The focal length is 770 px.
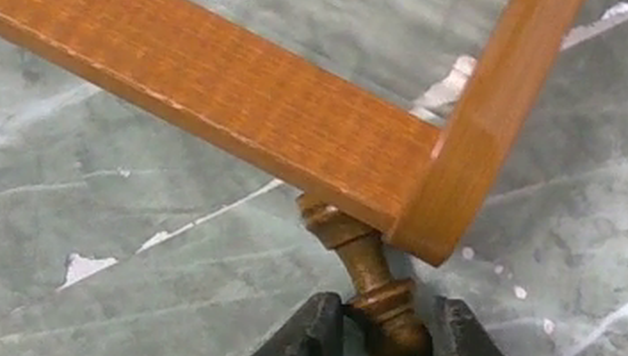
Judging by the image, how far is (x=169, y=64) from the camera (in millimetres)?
129

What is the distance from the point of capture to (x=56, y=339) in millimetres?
156

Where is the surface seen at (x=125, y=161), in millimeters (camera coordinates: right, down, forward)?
(-37, -3, 162)

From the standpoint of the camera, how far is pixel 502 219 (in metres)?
0.16

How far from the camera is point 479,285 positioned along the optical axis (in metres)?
0.15

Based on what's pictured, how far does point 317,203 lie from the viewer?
0.15 metres

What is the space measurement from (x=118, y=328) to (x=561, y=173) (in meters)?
0.10

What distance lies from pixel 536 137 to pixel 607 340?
0.147 feet

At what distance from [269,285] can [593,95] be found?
79 mm

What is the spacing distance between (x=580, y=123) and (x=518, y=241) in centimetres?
2.9

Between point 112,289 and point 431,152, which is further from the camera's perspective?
point 112,289

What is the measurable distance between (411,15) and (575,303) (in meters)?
0.07

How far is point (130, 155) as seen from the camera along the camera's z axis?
16.2cm

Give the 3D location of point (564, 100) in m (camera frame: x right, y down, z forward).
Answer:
(0.054, -0.017, 0.160)

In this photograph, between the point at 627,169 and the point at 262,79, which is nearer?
the point at 262,79

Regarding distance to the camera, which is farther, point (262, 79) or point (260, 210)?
point (260, 210)

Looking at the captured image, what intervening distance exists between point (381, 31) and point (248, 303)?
6.3 centimetres

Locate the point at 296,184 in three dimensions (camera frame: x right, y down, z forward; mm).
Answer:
(-3, 1, 130)

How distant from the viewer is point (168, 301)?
15.6 centimetres

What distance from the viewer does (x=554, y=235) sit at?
0.15 meters

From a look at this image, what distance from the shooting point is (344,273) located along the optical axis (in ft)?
0.51
